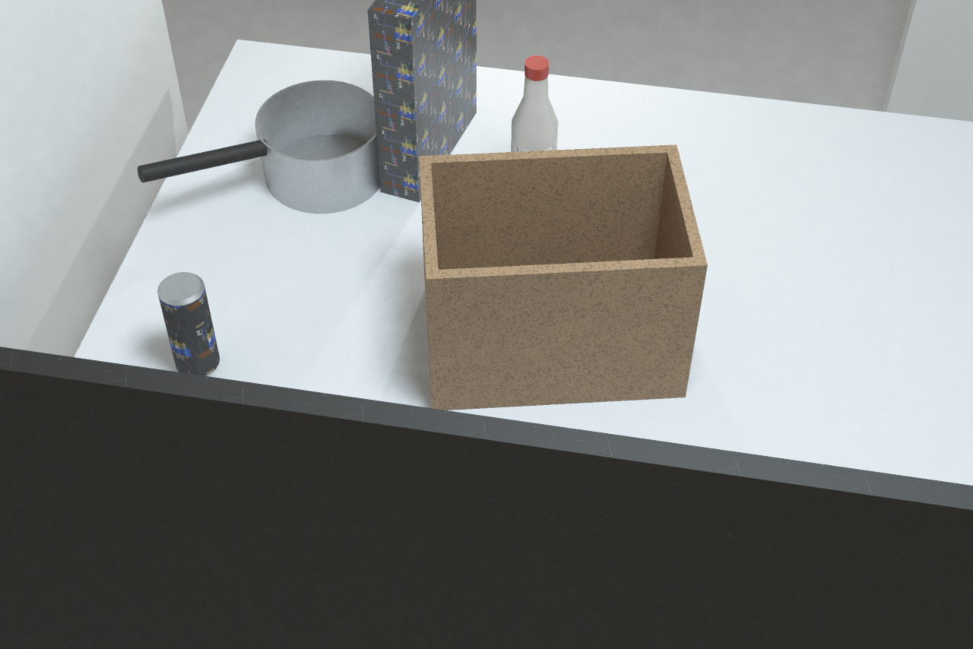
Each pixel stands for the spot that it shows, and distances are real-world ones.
How distant is the point at [315, 188] from the point at [852, 331]? Tell me briefly.
About 0.71 m.
Estimate depth: the can at pixel [188, 323]. Answer in a sentence.
It's roughly 1.58 m from the lens.
the depth at the pot at pixel [303, 134]? Tell me briefly.
1.94 m.
What distance is the point at [565, 145] from the camera at? Tell me briefly.
Somewhere near 1.95 m.
Check: the point at [416, 74] nearer than 0.8 m to camera?
no
What's the camera's distance to the box at pixel [420, 83]? Tell me briefly.
Approximately 1.74 m.
camera to the point at [407, 116] distance pls
Answer in a sentence.
It's 1.76 m away.
